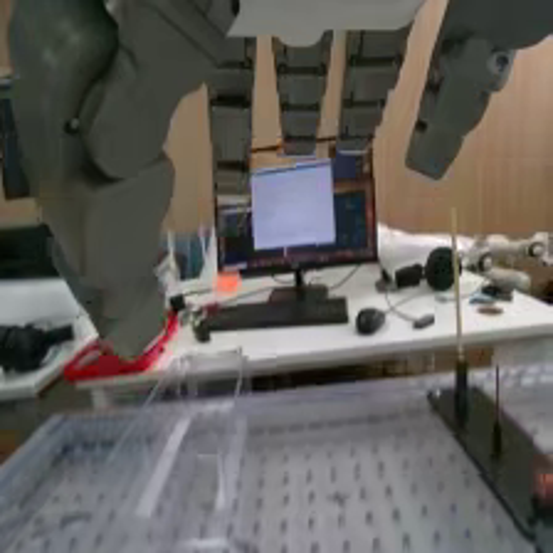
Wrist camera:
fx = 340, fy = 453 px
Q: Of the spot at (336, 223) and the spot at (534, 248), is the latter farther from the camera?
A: Yes
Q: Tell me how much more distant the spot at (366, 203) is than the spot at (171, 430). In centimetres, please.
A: 68.6 cm
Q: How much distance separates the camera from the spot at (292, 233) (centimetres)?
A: 111.2 cm
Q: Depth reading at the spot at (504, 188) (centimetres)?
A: 251.4 cm
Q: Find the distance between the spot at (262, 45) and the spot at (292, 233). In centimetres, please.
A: 183.6 cm
